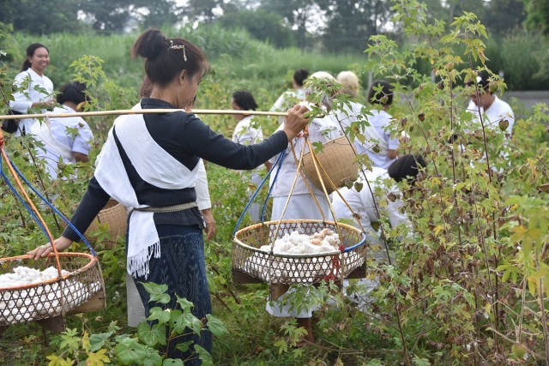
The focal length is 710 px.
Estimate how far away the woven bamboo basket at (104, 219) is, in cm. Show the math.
Edges: (121, 204), (91, 243)
Physical size ≈ 26.3 cm
Apparent size = √((121 - 91)² + (243 - 204)²) = 49 px
Distance from the camera = focal length × physical size / apparent size = 710 × 26.3 / 49 = 381.1 cm
